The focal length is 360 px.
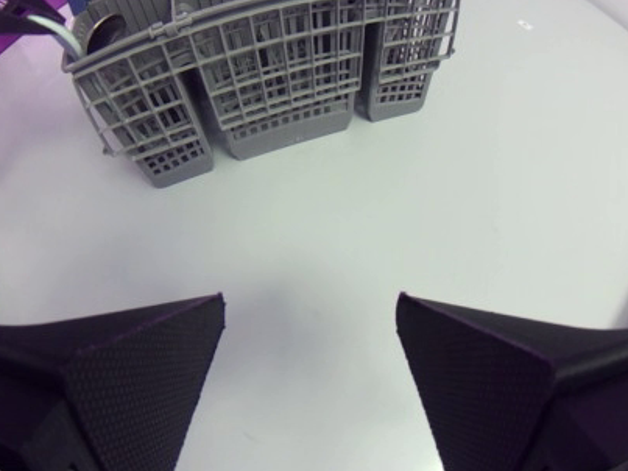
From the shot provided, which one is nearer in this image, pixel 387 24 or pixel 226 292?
pixel 387 24

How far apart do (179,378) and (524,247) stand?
0.214 metres

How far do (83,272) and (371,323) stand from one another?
0.636 ft

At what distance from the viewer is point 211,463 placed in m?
0.161

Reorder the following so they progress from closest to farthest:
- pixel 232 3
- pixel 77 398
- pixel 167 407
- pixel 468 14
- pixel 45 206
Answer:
pixel 77 398 < pixel 167 407 < pixel 232 3 < pixel 45 206 < pixel 468 14

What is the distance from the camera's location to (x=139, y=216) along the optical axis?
0.737ft

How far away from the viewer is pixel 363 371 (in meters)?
0.181

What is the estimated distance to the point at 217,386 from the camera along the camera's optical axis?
0.180 metres

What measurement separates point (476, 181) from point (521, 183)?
3.8 cm

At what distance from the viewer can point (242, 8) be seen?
0.133m

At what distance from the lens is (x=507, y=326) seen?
0.207ft

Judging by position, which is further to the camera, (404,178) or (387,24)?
(404,178)

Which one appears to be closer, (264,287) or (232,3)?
(232,3)

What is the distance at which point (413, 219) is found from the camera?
0.216 meters

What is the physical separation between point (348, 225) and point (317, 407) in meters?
0.109

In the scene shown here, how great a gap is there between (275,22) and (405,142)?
13.0cm

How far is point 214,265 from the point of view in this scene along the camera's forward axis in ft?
0.684

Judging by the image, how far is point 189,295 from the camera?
201mm

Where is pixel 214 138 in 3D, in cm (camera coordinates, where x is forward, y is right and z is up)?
(24.8, -7.4, 7.1)

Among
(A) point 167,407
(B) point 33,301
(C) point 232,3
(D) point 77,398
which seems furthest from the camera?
(B) point 33,301

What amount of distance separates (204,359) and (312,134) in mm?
180

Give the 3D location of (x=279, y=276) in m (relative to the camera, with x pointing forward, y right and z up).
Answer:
(0.205, -0.020, -0.024)

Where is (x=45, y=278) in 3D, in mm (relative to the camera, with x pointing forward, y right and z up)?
(207, -198, -36)
